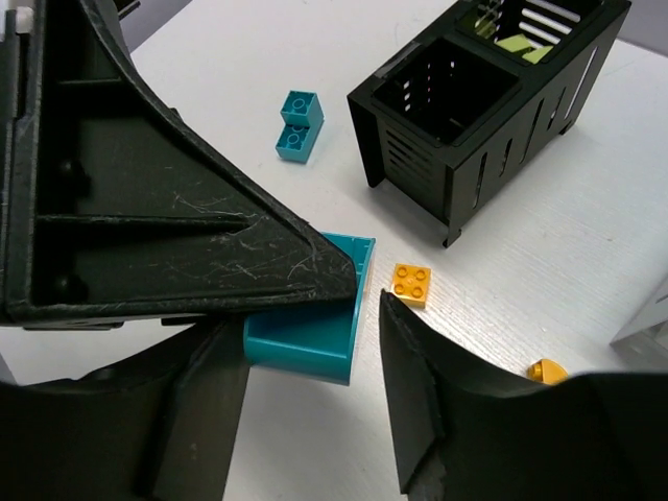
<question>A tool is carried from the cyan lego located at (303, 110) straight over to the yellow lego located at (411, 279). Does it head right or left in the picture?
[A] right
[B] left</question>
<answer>[A] right</answer>
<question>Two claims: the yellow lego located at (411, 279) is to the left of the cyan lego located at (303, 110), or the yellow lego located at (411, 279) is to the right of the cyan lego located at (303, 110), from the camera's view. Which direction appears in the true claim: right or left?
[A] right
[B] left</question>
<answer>[A] right</answer>
